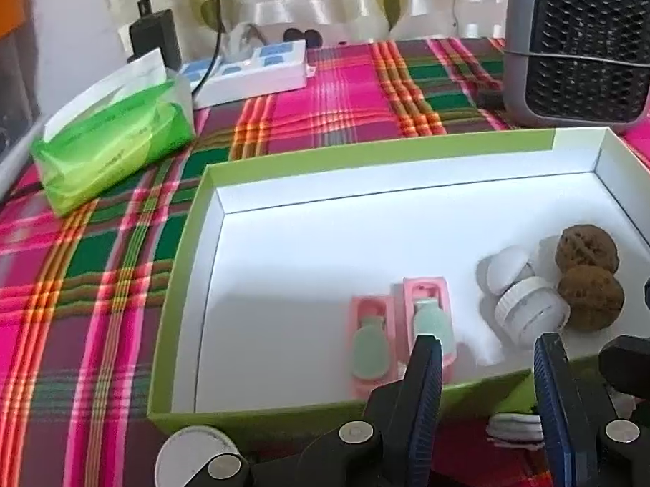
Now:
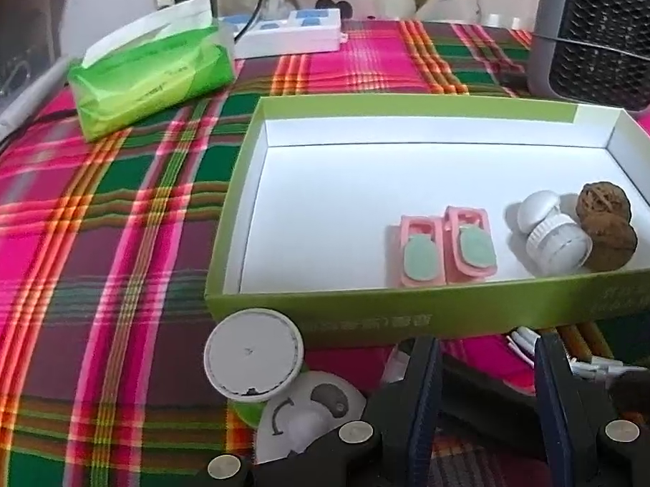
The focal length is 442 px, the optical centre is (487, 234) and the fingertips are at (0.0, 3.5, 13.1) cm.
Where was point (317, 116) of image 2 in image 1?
[269, 177]
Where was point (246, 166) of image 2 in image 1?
[192, 249]
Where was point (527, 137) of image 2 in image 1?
[503, 171]
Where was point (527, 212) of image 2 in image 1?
[496, 274]
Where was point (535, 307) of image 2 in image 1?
[500, 397]
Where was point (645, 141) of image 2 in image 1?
[633, 164]
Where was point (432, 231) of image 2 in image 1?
[384, 313]
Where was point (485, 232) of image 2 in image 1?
[444, 309]
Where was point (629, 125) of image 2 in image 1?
[615, 145]
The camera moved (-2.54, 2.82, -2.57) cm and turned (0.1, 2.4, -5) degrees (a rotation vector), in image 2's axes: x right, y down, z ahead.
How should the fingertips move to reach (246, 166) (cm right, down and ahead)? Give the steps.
In image 1: (192, 249)
Lens distortion: too large to triangulate
Estimated depth ≈ 19.3 cm
Right of the camera ≈ -11.9 cm
Down from the camera ≈ -3.3 cm
Offset = (right, down, depth) - fingertips = (-11.9, -3.3, 19.3) - (0.0, 3.5, 13.1) = (-11.9, -6.8, 6.2) cm
Between the fingers? no
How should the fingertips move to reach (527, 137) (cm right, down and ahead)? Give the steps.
In image 1: (503, 171)
Lens distortion: small
Corrected for the turn = (503, 171) rotated by (-0.1, -2.4, 5) degrees = (490, 173)
Parallax in x = 490 - 527 = -37 px
Pixels from centre = 490 - 487 = 3 px
Depth = (focal length * move right - pixels from centre * move ahead) / parallax = (442 * (-2.54) - 3 * (-2.57)) / (-37) = (-1122.68 - (-7.71)) / (-37) = -1114.97 / (-37) = 30.1 cm
Right of the camera = (x - centre x) * depth / focal length = (527 - 487) * 30.1 / 442 = 2.7 cm
Down from the camera = (y - centre y) * depth / focal length = (137 - 234) * 30.1 / 442 = -6.6 cm
Offset = (right, down, depth) - fingertips = (2.7, -6.6, 30.1) - (0.0, 3.5, 13.1) = (2.7, -10.1, 17.0) cm
Between the fingers? no
